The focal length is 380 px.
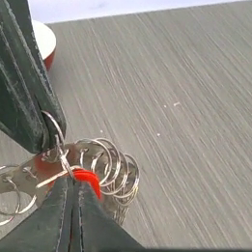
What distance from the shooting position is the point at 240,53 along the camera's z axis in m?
0.636

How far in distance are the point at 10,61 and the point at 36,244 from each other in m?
0.087

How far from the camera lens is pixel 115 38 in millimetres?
634

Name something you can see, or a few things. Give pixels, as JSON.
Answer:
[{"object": "keyring", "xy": [106, 169]}]

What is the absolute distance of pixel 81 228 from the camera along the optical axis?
0.092 m

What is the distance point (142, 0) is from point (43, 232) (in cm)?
73.5

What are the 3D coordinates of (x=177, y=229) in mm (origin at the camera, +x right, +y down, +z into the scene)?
(52, 108, 397)

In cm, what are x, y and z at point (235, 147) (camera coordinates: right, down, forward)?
(13.4, 2.7, 48.9)

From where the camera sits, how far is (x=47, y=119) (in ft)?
0.502

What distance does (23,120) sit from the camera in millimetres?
150

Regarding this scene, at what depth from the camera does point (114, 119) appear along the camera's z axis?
0.501 metres

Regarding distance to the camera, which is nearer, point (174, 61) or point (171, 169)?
point (171, 169)

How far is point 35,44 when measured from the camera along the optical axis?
154 mm

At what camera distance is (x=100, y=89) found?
0.541 metres

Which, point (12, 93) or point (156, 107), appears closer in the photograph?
point (12, 93)

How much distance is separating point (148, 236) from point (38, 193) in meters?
0.248

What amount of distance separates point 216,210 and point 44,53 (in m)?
0.294

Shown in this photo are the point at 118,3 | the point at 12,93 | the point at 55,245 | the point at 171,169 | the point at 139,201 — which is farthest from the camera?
the point at 118,3
